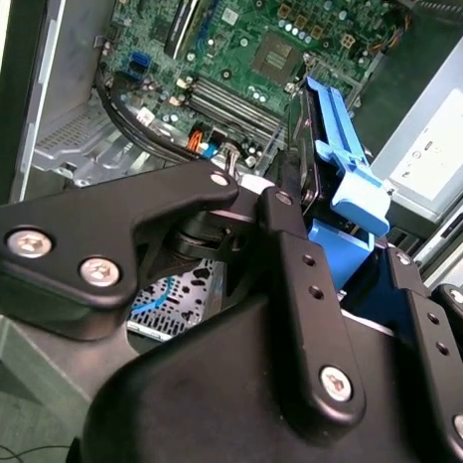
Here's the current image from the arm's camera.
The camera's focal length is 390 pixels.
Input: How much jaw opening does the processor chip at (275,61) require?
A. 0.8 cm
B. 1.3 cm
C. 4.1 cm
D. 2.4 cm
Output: C.
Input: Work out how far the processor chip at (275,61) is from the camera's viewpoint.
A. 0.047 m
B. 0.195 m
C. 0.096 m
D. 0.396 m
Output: D.
